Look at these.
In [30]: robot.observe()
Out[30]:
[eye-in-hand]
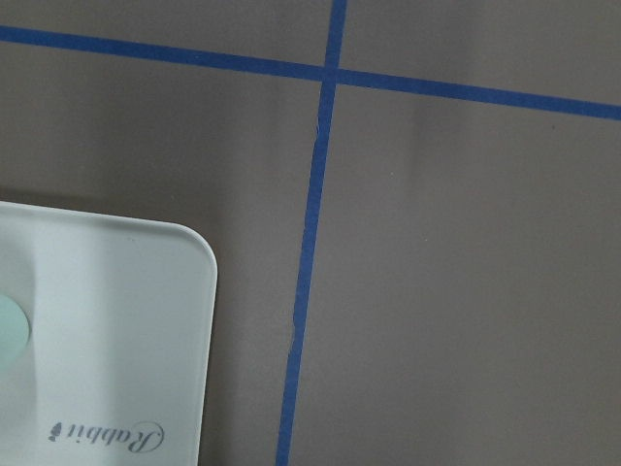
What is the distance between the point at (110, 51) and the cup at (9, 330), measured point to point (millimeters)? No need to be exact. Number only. 217
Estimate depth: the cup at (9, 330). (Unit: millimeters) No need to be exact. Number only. 332
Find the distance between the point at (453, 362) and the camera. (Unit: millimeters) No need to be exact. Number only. 351
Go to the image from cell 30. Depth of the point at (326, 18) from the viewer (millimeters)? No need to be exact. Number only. 310
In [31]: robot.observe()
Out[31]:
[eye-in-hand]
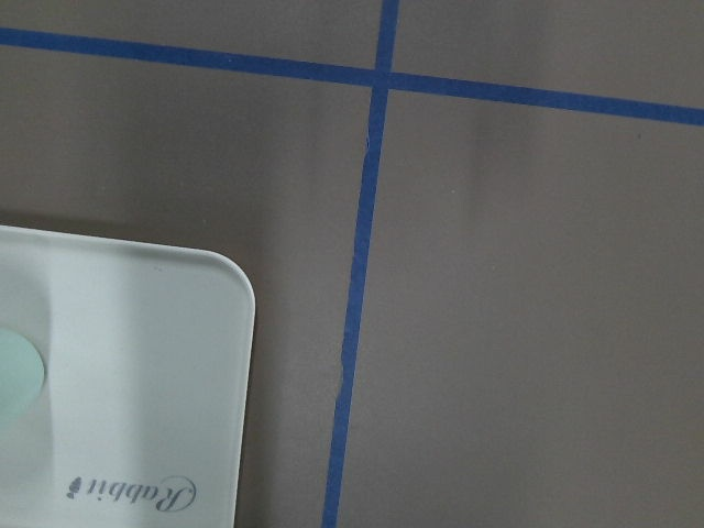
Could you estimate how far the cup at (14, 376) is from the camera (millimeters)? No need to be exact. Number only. 336
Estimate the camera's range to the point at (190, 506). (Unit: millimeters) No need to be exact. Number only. 352
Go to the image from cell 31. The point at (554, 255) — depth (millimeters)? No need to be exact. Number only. 332
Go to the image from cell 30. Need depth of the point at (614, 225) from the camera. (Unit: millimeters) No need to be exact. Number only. 338
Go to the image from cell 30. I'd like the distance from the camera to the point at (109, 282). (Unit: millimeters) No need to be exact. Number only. 329
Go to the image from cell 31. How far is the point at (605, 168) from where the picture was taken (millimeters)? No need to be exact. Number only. 324
